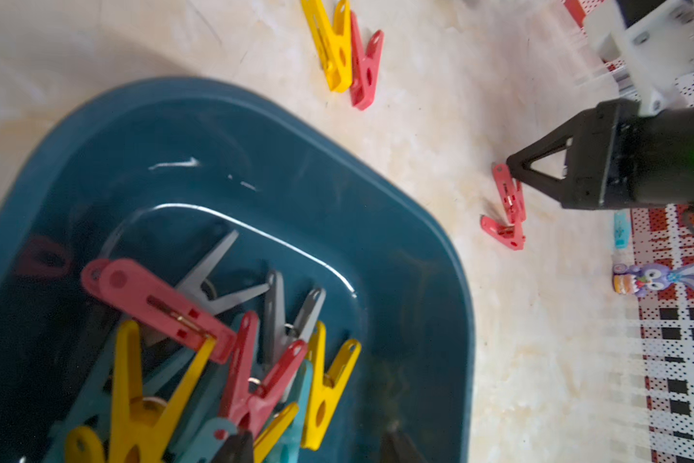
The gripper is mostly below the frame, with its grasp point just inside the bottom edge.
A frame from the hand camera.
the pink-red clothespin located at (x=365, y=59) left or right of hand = Right
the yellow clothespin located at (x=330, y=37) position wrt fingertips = Right: 0.9 centimeters, up: 11.4 centimeters, forward: 16.2 centimeters
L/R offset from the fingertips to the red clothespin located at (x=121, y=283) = Left: 5.7 centimeters
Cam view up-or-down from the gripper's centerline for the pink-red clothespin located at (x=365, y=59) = Up
